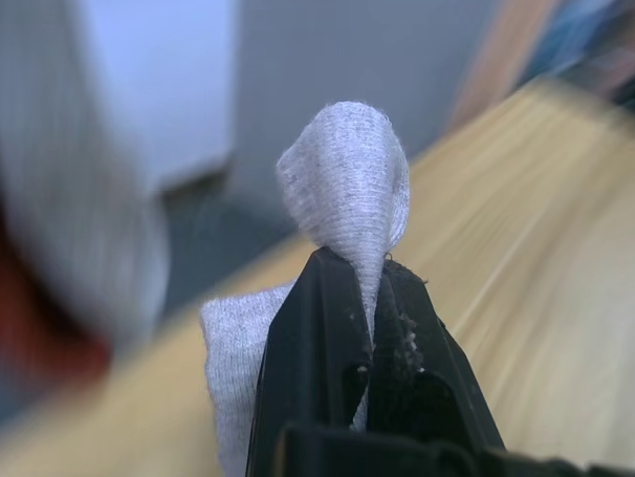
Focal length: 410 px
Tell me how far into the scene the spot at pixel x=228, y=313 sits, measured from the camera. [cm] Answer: around 9.0 centimetres
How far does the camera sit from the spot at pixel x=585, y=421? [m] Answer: around 0.193 metres
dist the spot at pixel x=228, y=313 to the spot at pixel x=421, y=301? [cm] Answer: around 4.2 centimetres
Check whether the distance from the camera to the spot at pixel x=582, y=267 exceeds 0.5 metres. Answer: no
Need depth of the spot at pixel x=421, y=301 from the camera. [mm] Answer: around 74 millimetres
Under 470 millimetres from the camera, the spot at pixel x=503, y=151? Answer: yes
